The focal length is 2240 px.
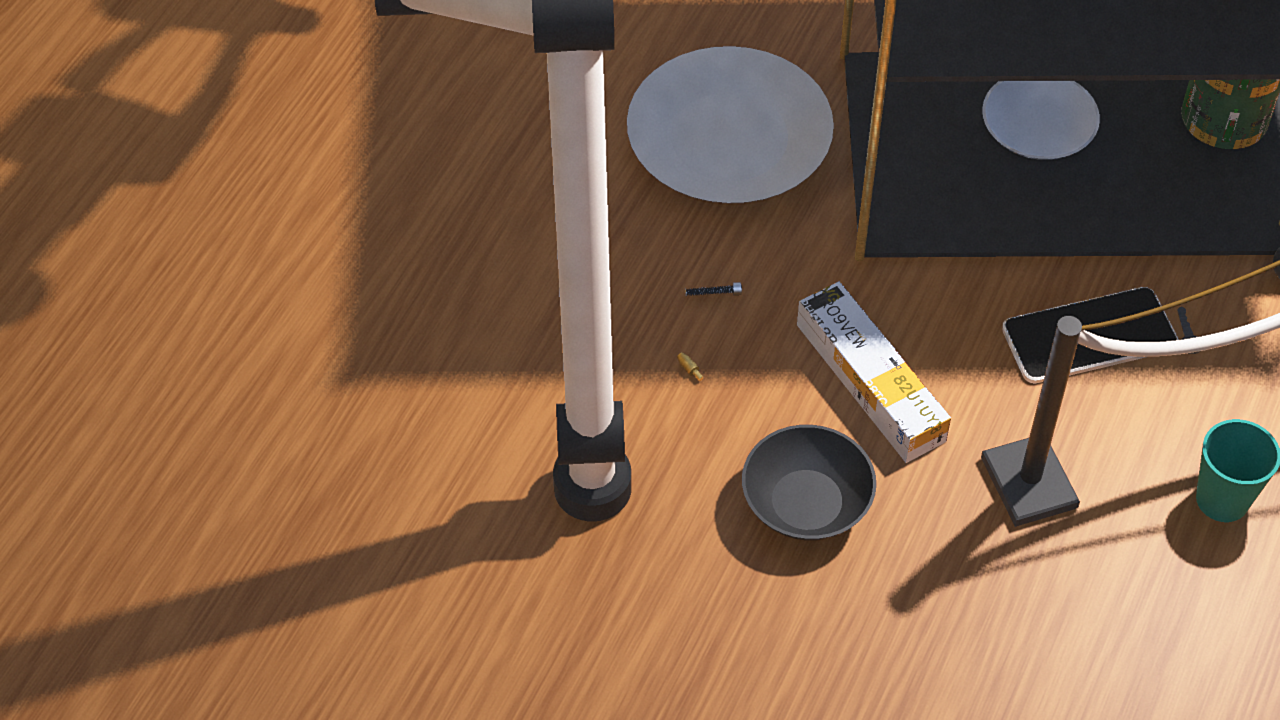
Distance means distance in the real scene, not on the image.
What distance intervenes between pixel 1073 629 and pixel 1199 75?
491 mm

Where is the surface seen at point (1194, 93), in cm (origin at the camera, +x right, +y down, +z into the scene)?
(54.1, -26.0, 219.1)

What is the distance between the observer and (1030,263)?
214.8 cm

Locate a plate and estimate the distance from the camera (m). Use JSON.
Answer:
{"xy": [730, 124], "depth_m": 2.245}

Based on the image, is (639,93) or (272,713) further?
(639,93)

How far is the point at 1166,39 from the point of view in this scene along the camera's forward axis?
1.967m

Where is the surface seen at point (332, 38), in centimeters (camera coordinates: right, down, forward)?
(-31.8, -33.2, 232.0)

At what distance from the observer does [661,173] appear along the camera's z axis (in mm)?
2187

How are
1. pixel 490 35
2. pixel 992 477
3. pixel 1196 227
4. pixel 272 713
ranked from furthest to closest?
pixel 490 35 → pixel 1196 227 → pixel 992 477 → pixel 272 713

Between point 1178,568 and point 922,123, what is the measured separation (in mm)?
540

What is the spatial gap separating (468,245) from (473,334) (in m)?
0.106

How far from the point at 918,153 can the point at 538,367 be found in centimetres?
44.7

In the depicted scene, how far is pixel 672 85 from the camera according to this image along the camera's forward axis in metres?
2.261

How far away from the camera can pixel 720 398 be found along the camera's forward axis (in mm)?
2059

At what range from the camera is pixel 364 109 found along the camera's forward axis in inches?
89.14

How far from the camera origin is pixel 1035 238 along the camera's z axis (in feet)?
7.075

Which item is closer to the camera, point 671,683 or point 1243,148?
point 671,683

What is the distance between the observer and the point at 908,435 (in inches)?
78.25
